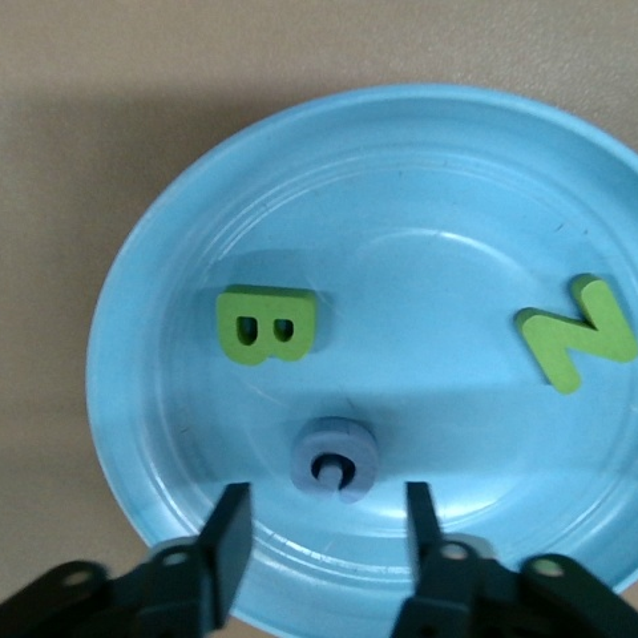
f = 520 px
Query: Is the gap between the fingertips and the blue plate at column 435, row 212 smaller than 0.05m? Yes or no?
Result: No.
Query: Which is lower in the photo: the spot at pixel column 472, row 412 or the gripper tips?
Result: The gripper tips.
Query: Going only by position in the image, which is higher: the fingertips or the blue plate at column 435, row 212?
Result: The blue plate at column 435, row 212.
